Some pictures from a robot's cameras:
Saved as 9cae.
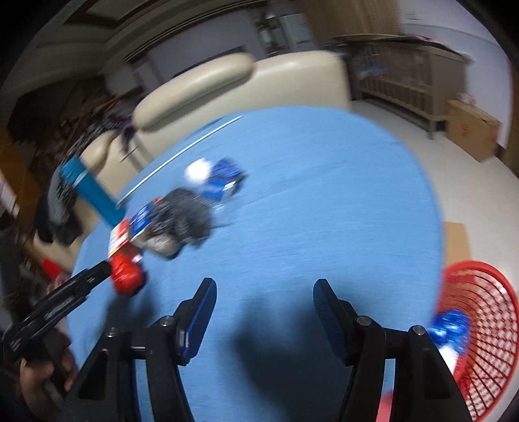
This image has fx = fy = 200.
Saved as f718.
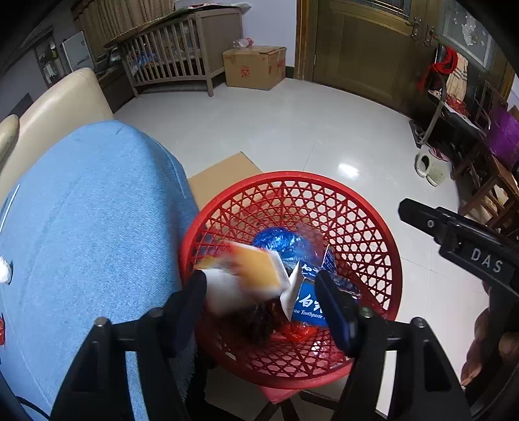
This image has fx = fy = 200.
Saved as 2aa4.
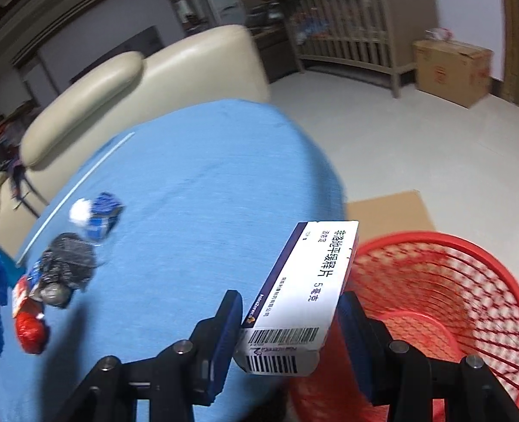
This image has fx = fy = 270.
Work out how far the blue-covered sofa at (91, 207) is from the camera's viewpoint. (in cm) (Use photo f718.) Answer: I'd estimate 17.1 cm.
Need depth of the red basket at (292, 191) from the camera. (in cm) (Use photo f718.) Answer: Roughly 26.7 cm.
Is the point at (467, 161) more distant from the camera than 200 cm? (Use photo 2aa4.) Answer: no
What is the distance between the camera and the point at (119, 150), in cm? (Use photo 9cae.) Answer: It's 67.0 cm away.
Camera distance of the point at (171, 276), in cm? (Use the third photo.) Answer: Looks like 24.6 cm.
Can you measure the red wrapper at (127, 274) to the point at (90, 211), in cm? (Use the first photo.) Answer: Roughly 101.9 cm in a straight line.
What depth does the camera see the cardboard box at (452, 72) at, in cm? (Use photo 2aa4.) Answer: Close to 116.5 cm.
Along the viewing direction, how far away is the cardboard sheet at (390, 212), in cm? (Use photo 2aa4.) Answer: Roughly 40.4 cm.
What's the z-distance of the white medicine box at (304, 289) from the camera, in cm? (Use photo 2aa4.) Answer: 12.2 cm.
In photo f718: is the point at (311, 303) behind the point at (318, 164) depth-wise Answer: no
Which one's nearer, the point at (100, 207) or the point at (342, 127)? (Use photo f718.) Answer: The point at (100, 207) is nearer the lens.
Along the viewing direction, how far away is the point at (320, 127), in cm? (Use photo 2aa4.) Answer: The point at (320, 127) sits about 154.6 cm away.
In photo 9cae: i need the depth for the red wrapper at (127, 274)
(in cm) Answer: The red wrapper at (127, 274) sits about 22.7 cm away.
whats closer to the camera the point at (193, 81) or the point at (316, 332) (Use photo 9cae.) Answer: The closer one is the point at (316, 332).
